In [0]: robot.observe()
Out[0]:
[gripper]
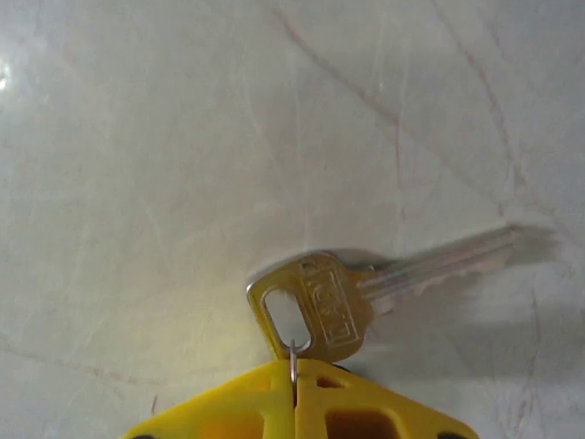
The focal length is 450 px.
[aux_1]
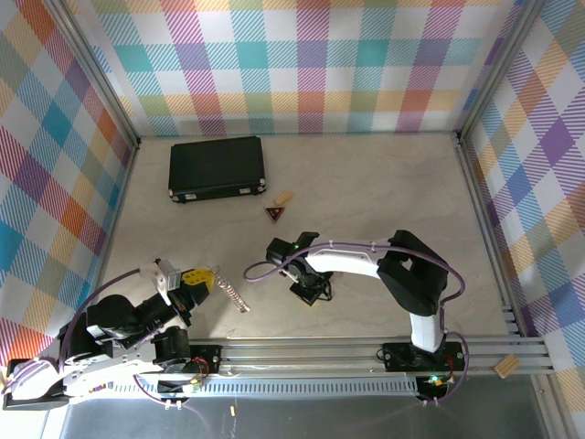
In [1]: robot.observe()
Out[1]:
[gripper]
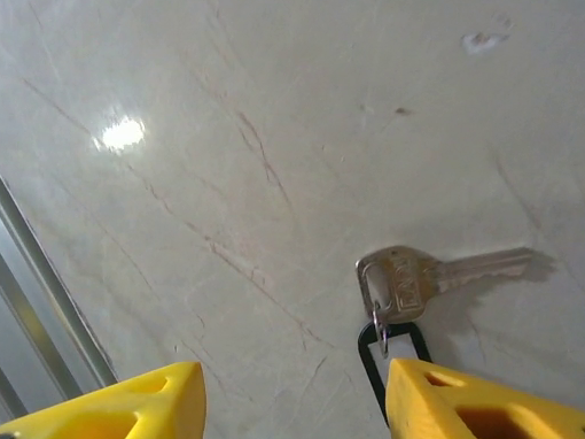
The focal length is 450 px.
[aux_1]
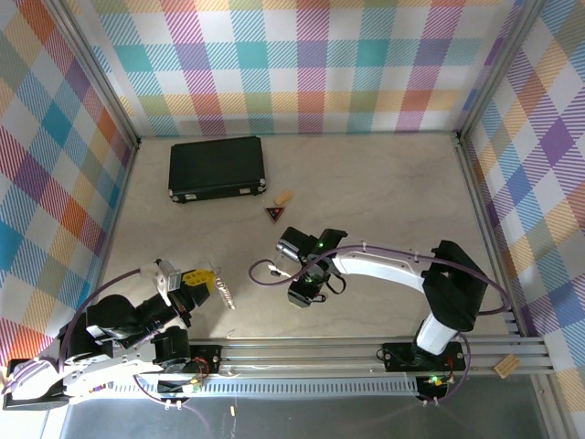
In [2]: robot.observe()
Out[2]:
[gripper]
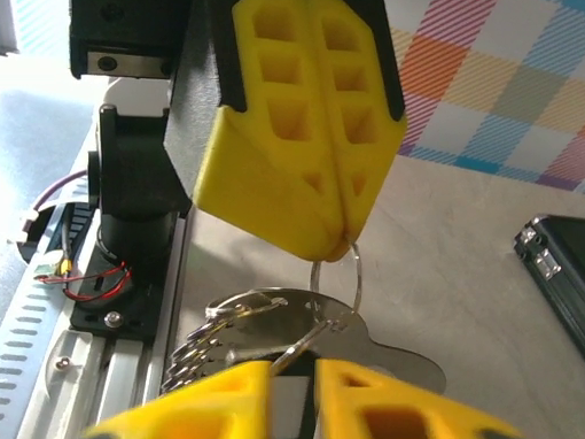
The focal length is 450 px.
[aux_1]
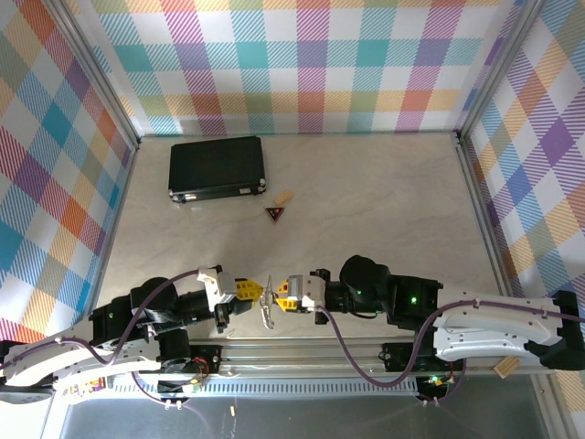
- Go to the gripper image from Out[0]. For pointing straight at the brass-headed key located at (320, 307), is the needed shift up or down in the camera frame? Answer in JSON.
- {"value": "up"}
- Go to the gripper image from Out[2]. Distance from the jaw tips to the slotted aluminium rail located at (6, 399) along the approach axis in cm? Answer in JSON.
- {"value_cm": 16.0}
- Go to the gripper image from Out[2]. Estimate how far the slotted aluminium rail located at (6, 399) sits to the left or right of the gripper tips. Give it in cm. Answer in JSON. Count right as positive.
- {"right_cm": -20.3}
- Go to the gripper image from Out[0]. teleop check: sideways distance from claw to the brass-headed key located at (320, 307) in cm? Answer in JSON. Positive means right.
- {"right_cm": 0.5}
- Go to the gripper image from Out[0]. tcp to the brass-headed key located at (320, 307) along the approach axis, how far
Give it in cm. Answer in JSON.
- {"value_cm": 0.5}
